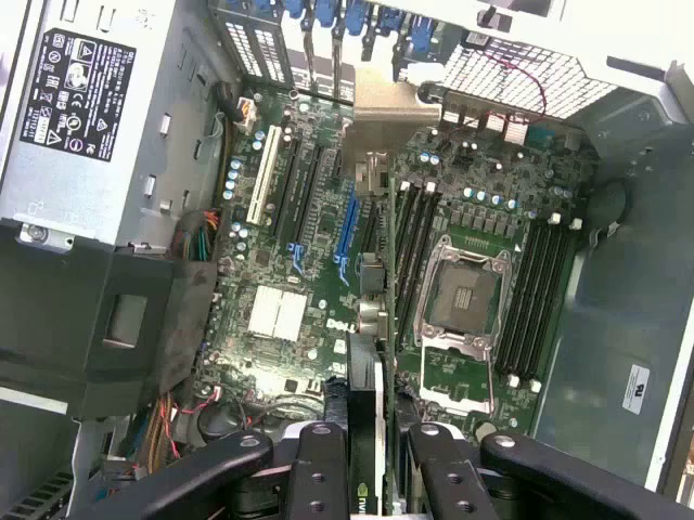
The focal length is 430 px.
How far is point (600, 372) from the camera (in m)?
0.31
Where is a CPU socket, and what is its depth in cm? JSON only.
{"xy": [463, 291], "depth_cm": 38.3}
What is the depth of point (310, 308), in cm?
38.1
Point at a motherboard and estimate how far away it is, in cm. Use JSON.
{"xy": [488, 206], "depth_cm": 38.4}
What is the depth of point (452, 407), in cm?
38.4
